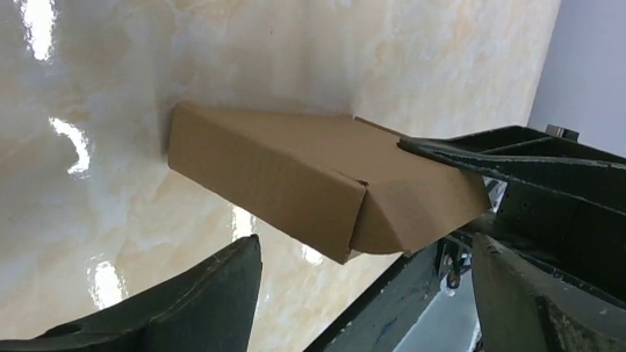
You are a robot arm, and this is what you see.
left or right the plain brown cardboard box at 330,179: Left
